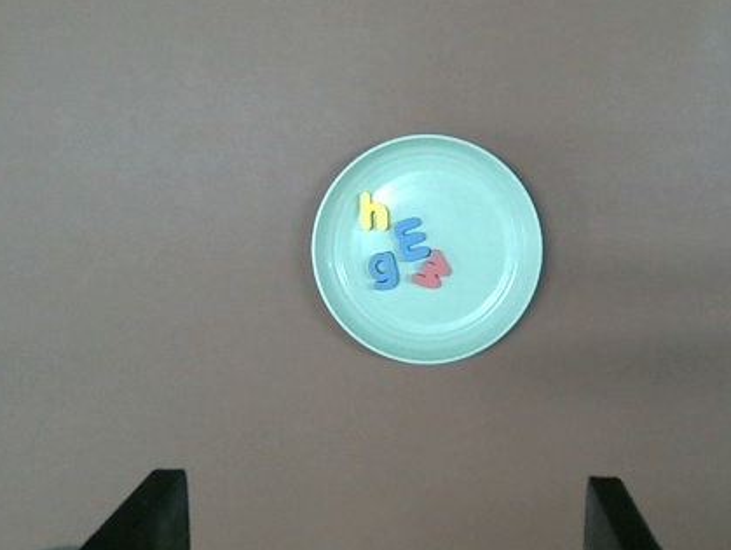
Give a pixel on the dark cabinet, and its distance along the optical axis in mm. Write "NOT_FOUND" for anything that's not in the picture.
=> NOT_FOUND
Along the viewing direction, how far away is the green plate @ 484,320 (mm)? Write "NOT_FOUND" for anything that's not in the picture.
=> 597 millimeters.
